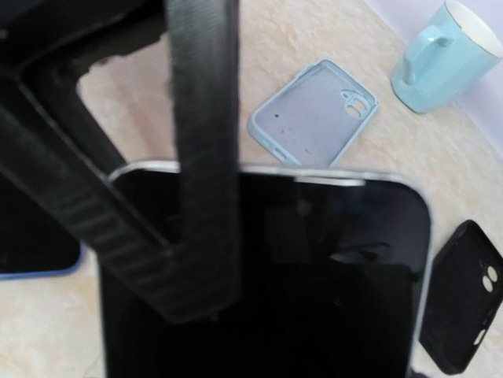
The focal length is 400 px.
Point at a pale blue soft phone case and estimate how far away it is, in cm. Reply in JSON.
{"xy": [314, 113], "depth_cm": 35.1}
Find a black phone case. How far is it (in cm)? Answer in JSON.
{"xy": [464, 295], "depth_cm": 31.5}
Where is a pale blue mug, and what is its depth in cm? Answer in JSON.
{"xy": [440, 55], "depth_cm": 36.1}
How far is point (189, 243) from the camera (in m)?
0.070
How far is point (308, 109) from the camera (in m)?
0.351
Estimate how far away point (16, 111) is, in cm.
6.4
